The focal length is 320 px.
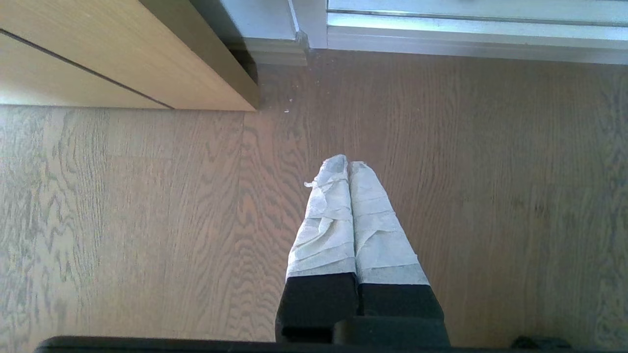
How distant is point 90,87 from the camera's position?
0.452m

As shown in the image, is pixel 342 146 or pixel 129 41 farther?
pixel 342 146

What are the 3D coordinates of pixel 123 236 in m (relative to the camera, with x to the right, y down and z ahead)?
(-0.369, 0.102, 0.610)

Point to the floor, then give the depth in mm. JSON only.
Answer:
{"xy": [147, 220], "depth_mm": 607}

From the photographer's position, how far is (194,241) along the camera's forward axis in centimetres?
60.2

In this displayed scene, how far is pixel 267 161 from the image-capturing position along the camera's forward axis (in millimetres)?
595

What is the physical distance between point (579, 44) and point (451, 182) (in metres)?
0.297

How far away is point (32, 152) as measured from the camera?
61.6 cm

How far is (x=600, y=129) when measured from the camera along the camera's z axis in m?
0.566

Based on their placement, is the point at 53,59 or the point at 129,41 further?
the point at 53,59

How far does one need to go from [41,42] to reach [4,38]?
0.100 ft

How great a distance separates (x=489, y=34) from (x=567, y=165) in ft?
0.913

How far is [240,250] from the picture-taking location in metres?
0.598

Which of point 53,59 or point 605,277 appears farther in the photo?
point 605,277

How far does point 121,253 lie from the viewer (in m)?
0.611

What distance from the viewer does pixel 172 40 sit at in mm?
284

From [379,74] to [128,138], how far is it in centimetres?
49.3

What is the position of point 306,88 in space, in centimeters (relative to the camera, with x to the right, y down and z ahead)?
(-1.5, -17.8, 59.4)
